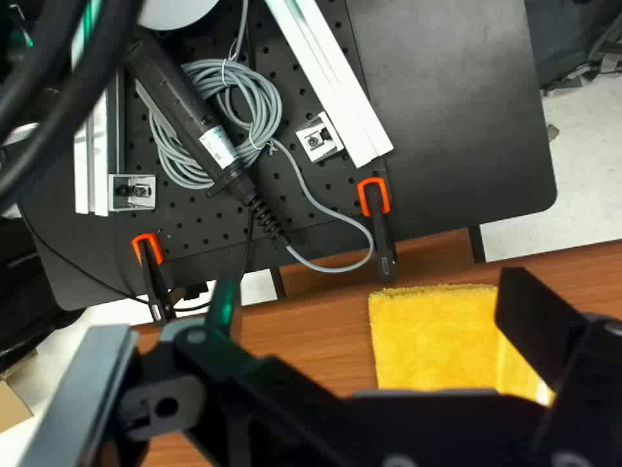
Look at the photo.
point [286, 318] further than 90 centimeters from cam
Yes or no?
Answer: No.
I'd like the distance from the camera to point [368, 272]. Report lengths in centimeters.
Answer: 54.1 centimeters.
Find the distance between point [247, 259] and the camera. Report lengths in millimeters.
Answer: 562 millimeters.
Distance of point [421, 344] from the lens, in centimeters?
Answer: 48.5 centimeters.
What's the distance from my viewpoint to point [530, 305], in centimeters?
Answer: 14.4 centimeters.
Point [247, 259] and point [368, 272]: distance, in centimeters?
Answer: 14.2 centimeters.
